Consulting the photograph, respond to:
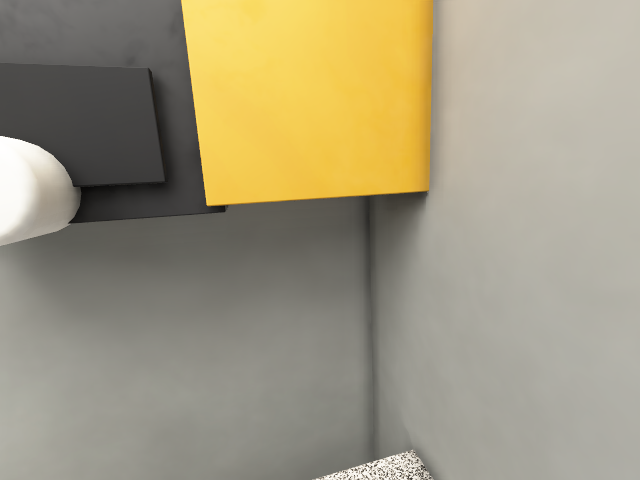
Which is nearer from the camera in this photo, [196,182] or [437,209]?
[196,182]

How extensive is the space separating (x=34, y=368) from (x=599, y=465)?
2.567 feet

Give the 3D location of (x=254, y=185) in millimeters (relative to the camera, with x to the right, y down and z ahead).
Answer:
(-80, -66, 365)

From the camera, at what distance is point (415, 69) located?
391mm

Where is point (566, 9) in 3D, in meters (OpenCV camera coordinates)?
(0.193, -0.180, 0.235)

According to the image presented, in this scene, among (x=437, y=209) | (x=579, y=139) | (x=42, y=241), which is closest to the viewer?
(x=579, y=139)

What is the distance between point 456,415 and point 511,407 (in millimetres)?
114

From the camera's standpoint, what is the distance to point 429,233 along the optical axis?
437 mm

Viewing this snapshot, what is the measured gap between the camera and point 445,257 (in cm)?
40.7

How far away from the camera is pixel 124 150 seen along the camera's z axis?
0.324 meters

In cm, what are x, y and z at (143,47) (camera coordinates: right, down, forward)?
(-19.1, -20.8, 32.4)

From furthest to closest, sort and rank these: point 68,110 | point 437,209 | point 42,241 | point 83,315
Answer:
1. point 83,315
2. point 42,241
3. point 437,209
4. point 68,110

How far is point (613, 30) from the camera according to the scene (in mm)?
208

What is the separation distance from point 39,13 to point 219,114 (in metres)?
0.188

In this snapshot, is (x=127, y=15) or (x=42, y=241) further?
(x=42, y=241)

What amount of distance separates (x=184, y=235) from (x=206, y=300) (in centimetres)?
13.3

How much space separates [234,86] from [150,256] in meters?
0.356

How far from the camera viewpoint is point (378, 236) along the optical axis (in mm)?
604

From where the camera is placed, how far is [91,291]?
528 mm

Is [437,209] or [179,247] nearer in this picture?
[437,209]

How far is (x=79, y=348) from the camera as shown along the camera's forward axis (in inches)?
21.25

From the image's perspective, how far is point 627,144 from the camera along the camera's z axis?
0.677 feet

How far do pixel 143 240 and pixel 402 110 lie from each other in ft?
1.567
